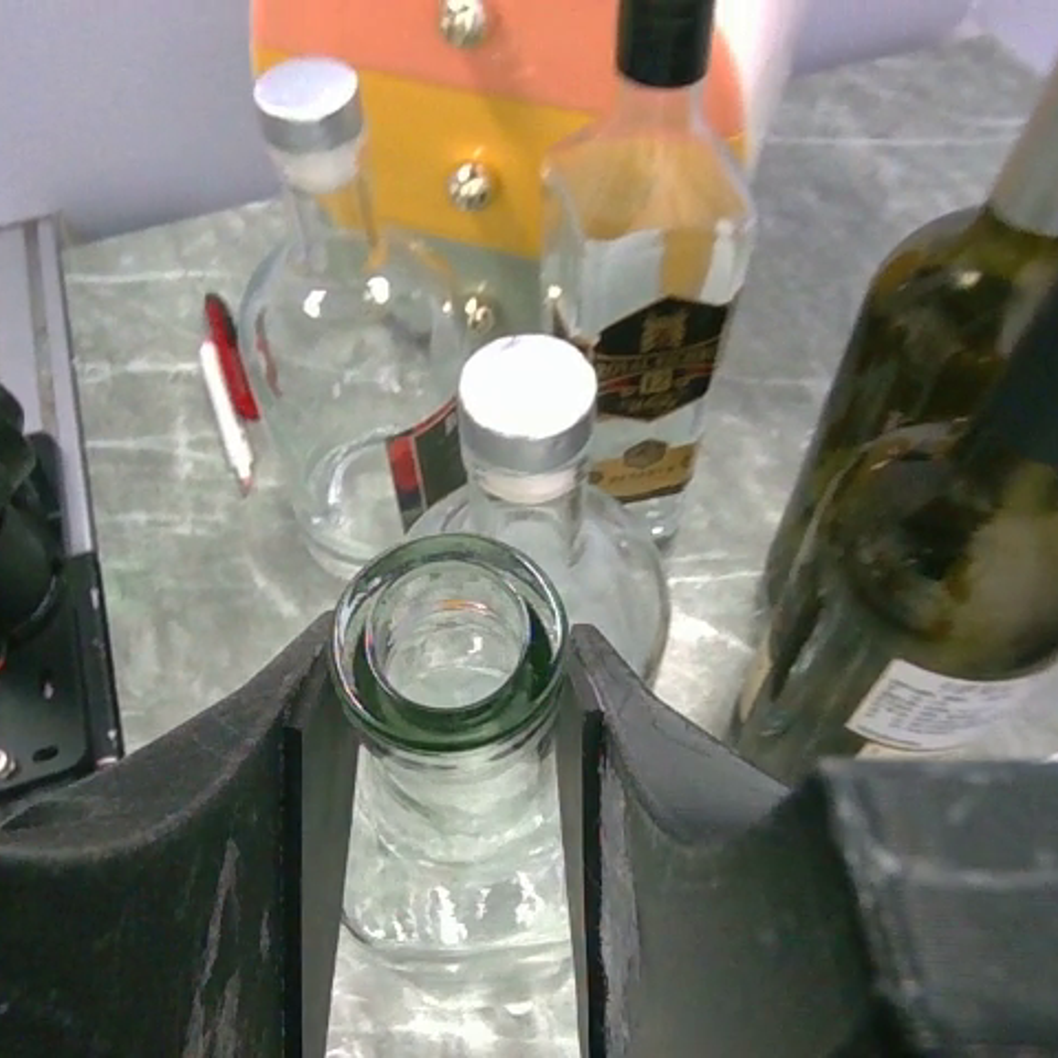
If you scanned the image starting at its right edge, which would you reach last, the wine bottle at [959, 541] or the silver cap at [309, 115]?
the silver cap

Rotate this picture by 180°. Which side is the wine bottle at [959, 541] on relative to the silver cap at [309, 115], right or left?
left

